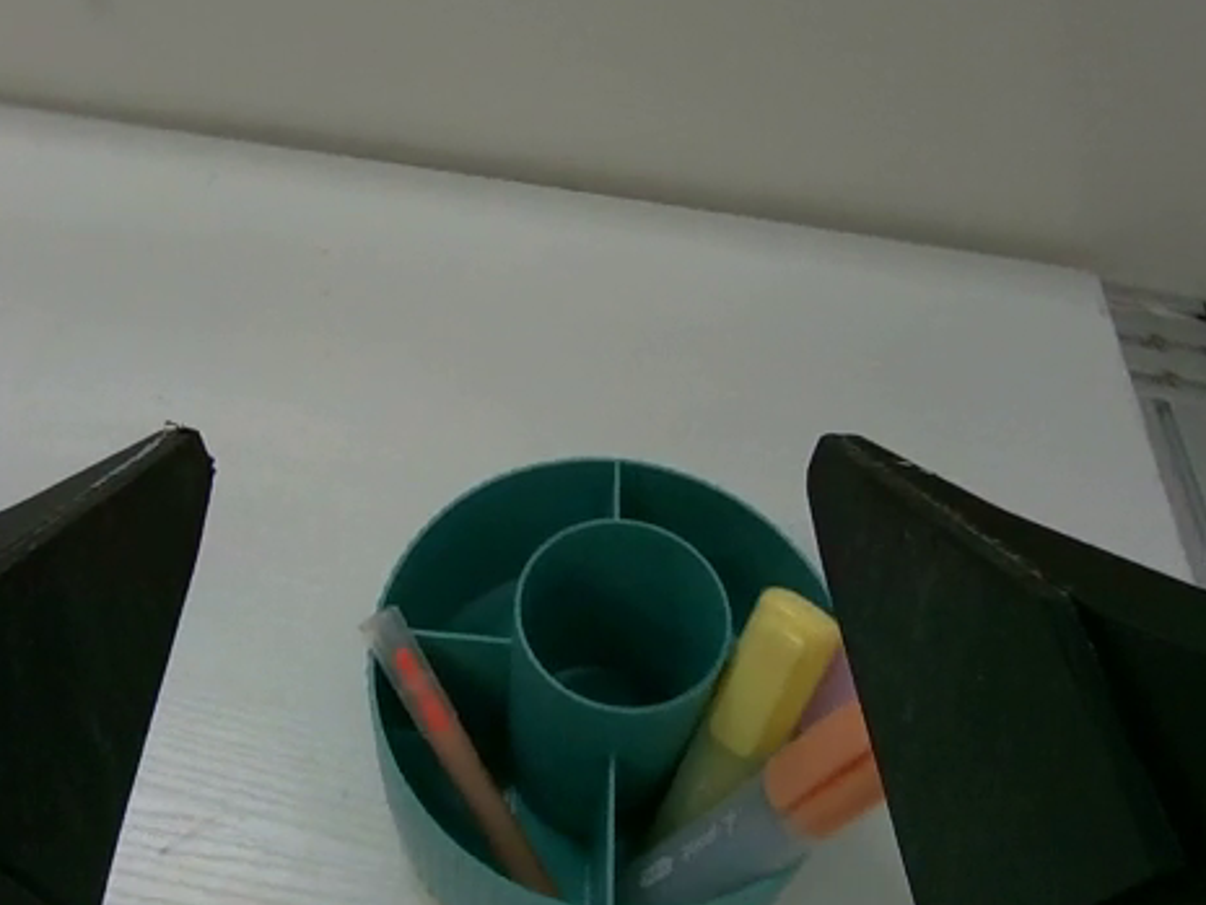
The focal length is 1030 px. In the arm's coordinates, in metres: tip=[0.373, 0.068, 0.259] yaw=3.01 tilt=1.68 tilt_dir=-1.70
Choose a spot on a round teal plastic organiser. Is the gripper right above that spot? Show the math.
Round teal plastic organiser: at (455, 574)
Where the gripper would land: (483, 870)
Error right in the image ≈ -0.012 m
Error up in the image ≈ 0.103 m
Image right, in the arm's axes = (cos(yaw), sin(yaw)) = (cos(3.01), sin(3.01)) = (-0.991, 0.131)
Image up, in the arm's axes = (-sin(yaw), cos(yaw)) = (-0.131, -0.991)
Move = error right · image right + error up · image up = -0.012 · (-0.991, 0.131) + 0.103 · (-0.131, -0.991) = (-0.002, -0.104) m
Goal = tip + move = (0.373, 0.068) + (-0.002, -0.104) = (0.371, -0.036) m
Length of the move = √((-0.002)² + (-0.104)²) = 0.104 m
Lined up (within 0.02 m)? 0.104 ≥ 0.02, so no
